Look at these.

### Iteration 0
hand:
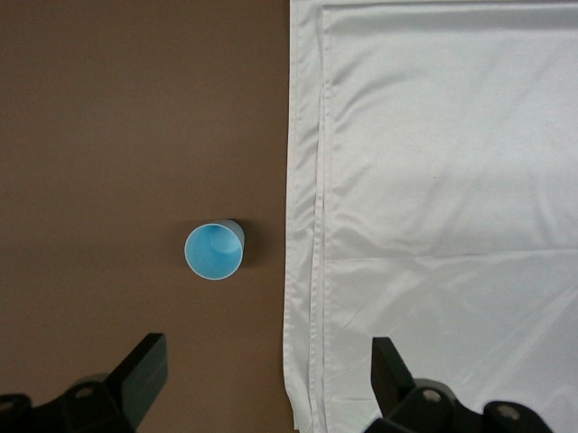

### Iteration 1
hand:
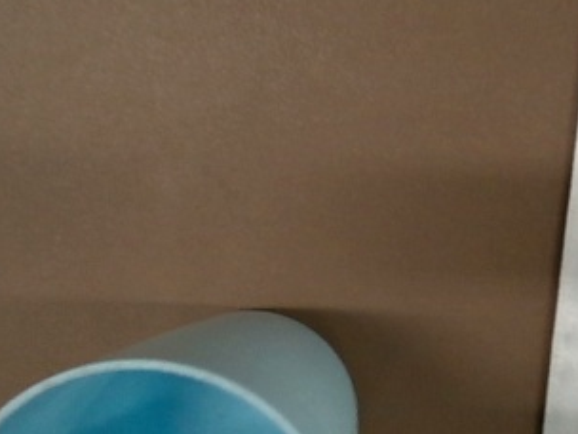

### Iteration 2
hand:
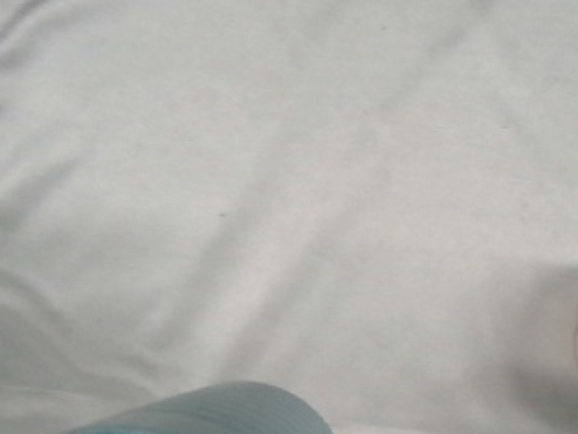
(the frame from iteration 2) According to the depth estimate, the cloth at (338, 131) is 0.425 m from the camera.
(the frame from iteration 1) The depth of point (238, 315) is 0.204 m.
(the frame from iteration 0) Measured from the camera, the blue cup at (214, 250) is 0.539 m away.
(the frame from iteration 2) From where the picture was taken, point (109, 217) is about 0.452 m away.
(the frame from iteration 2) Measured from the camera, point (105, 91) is 0.451 m away.
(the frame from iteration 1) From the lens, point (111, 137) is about 0.209 m away.
